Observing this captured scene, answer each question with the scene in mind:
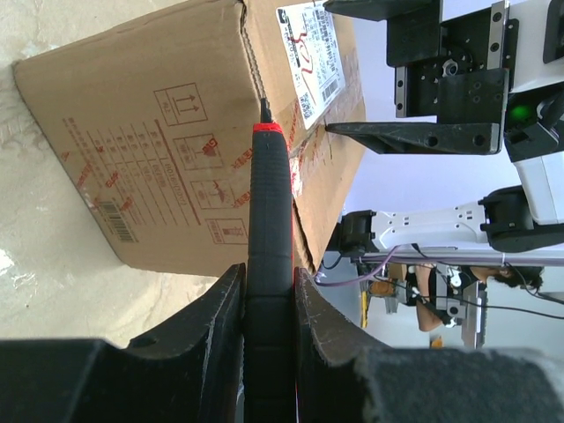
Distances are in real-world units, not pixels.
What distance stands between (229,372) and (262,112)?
0.380 feet

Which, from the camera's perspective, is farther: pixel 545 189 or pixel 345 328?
pixel 545 189

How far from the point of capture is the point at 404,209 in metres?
0.98

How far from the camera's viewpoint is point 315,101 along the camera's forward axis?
10.05 inches

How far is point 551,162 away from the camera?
398mm

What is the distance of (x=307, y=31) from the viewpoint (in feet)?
0.81

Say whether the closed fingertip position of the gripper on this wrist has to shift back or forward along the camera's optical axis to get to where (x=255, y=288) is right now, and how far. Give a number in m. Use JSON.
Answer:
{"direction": "back", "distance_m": 0.029}

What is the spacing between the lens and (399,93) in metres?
0.31

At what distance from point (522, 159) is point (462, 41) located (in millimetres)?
180

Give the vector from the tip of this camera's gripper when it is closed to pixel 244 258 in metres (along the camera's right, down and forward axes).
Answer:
(-0.023, 0.008, 0.102)

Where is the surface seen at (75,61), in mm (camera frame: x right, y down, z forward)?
(-133, -96, 213)

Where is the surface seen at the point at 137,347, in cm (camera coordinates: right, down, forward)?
(-2.8, 2.5, 6.4)

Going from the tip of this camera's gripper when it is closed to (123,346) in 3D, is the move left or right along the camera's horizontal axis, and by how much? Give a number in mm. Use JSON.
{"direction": "left", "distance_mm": 23}

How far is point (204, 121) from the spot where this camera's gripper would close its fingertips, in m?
0.10

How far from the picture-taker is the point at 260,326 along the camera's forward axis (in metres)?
0.11

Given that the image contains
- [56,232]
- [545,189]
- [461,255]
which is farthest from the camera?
[461,255]

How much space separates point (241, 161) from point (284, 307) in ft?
0.37

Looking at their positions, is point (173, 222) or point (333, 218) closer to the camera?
point (173, 222)

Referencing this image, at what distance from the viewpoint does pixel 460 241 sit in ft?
1.95

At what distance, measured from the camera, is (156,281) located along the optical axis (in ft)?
1.17

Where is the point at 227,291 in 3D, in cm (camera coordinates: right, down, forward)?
(-1.9, 2.4, 10.8)

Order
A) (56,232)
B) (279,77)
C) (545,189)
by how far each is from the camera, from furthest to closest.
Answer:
(545,189) > (56,232) > (279,77)

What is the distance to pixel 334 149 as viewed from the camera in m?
0.29

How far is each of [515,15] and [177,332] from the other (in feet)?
0.99

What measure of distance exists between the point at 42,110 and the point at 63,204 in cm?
7.2

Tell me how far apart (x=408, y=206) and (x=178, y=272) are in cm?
81.0

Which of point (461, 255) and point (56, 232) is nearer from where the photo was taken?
point (56, 232)
